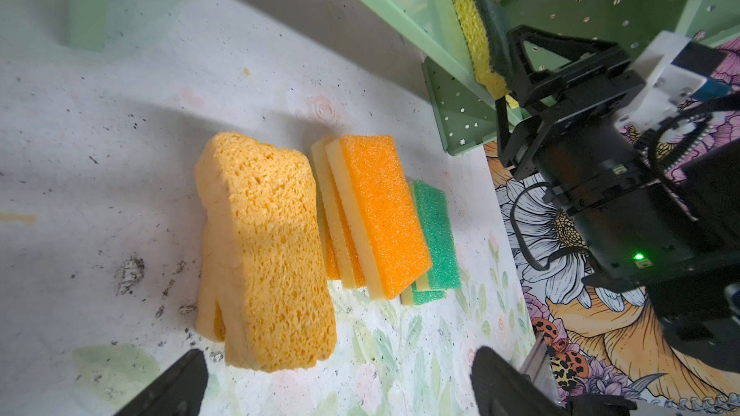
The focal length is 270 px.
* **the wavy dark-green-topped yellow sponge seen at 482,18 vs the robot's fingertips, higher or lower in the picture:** higher
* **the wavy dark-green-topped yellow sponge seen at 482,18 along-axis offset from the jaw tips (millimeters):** 234
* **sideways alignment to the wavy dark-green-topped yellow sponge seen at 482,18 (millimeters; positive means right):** 133
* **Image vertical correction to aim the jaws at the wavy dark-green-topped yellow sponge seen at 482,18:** up
